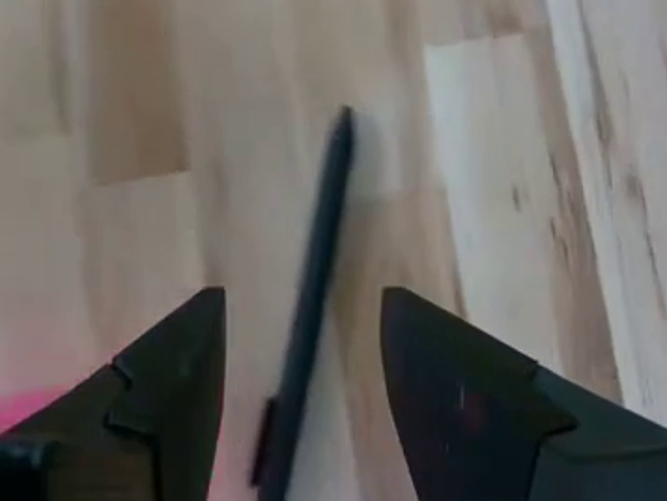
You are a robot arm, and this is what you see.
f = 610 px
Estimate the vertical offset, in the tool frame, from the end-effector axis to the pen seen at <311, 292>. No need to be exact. down by 4cm
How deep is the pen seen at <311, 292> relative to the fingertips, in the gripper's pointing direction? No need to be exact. 9cm
